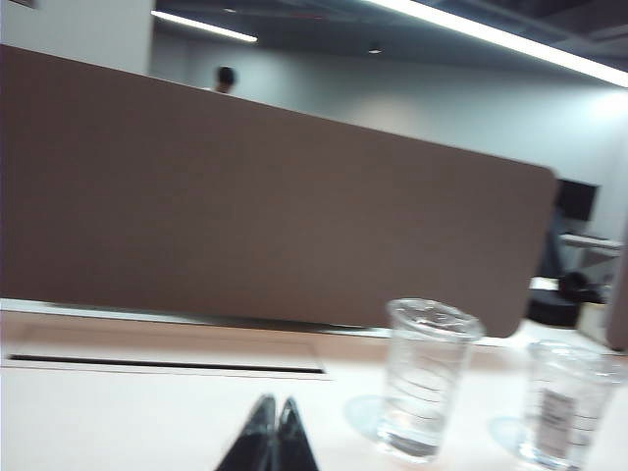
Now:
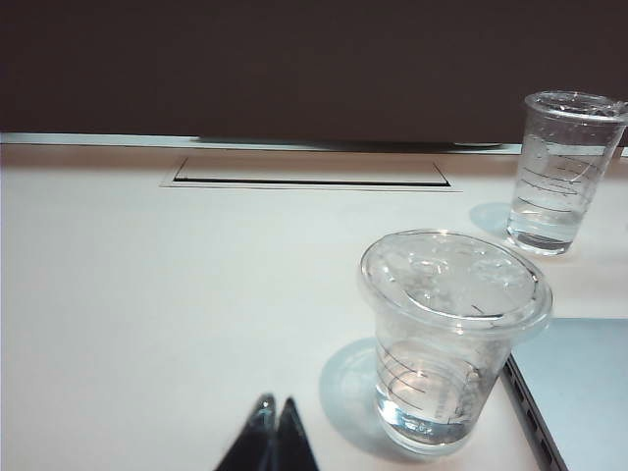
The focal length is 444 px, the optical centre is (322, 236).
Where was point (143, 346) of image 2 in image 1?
out of view
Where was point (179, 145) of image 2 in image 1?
[24, 310]
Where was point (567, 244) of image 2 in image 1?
[435, 449]
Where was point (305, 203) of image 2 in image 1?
[166, 394]
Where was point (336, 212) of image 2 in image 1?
[200, 407]
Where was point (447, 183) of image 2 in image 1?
[321, 370]
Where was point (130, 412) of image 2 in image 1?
out of view
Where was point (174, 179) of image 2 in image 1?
[6, 356]
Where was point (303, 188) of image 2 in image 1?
[166, 374]
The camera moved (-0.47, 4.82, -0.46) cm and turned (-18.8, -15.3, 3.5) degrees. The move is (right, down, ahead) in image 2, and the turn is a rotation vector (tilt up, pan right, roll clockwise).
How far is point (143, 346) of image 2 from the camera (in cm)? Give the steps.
Same point in image 1: out of view, so can't triangulate
Depth by eye ~ 33.3 cm
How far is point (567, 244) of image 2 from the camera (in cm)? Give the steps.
Same point in image 1: (435, 449)
Lens distortion: small
Without the rotation = (435, 449) rotated by (18.8, 15.3, -3.5) degrees = (565, 291)
Parallax in y = 291 - 244 = 47 px
Pixels from centre = 291 - 236 = 55 px
Depth = (focal length * move down - pixels from centre * move ahead) / parallax = (444 * 4.82 - 55 * (-0.46)) / 47 = (2140.08 - (-25.3)) / 47 = 2165.38 / 47 = 46.1 cm
